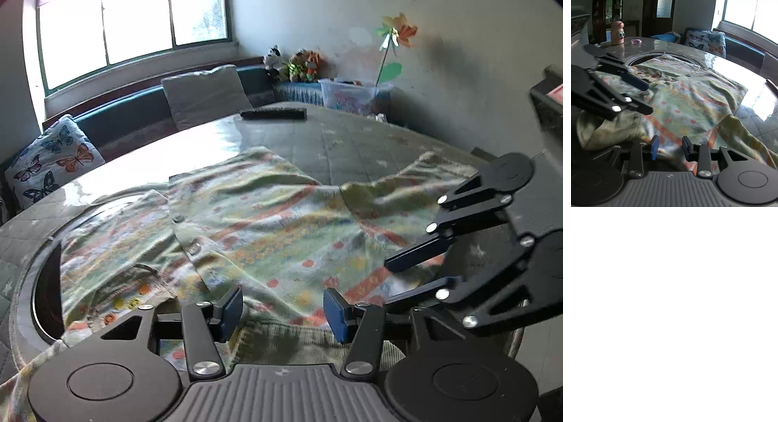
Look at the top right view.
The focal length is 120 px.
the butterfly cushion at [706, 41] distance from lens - 59 in
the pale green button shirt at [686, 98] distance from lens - 10 in
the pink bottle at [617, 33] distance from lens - 22 in
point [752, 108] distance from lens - 11 in
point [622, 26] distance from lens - 21 in
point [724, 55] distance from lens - 59 in
